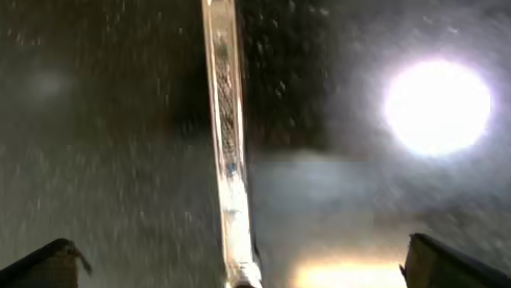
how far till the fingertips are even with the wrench It's 0.059 m.
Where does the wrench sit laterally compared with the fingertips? Something like 0.008 m to the left.
